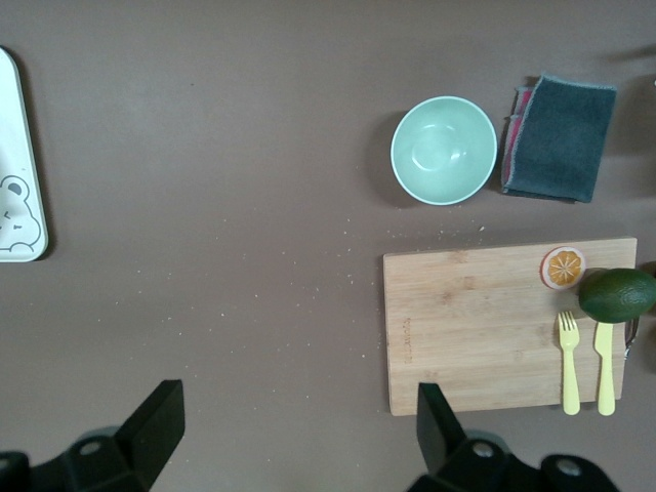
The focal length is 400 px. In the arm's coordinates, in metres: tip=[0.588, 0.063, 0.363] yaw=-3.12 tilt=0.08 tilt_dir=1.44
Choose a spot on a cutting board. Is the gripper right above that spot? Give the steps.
Cutting board: pixel (469, 313)
Going straight down, the gripper lands at: (322, 238)
Gap right in the picture ≈ 0.195 m
Gap up in the picture ≈ -0.101 m
Picture right, in the arm's axes = (cos(yaw), sin(yaw)) = (cos(-3.12), sin(-3.12)) = (-1.000, -0.022)
Picture up, in the arm's axes = (-sin(yaw), cos(yaw)) = (0.022, -1.000)
Move = gap right * picture right + gap up * picture up = 0.195 * (-1.000, -0.022) + (-0.101) * (0.022, -1.000) = (-0.197, 0.097) m
New position = tip + move = (0.588, 0.063) + (-0.197, 0.097) = (0.391, 0.160) m
Distance to move = sqrt((-0.197)^2 + 0.097^2) = 0.220 m
Lined up (within 0.02 m)? 0.220 >= 0.02, so no
